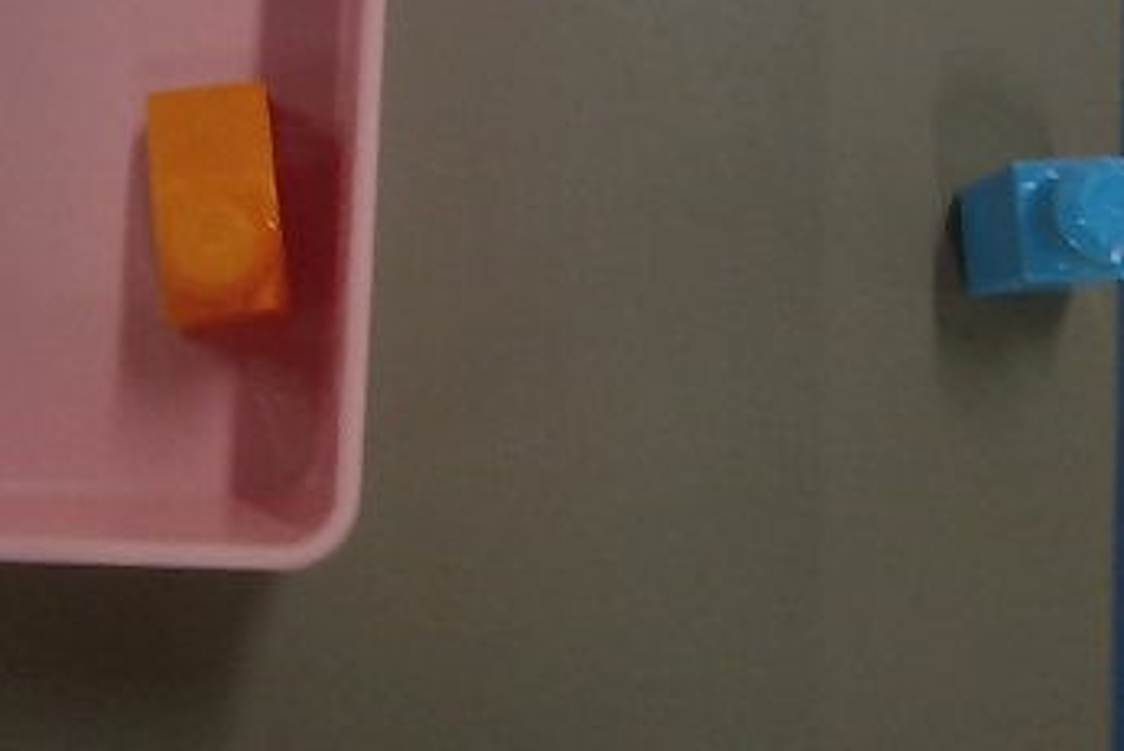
Question: If the arm must approach the orange block at x=212, y=131 from the side without crossing over the small blue block at x=1041, y=222 in the image, should it come from the left or right?
Answer: left

Question: If the photo were rotated 180 degrees, which side of the small blue block at x=1041, y=222 would the orange block at x=212, y=131 be on, left or right?
Answer: right

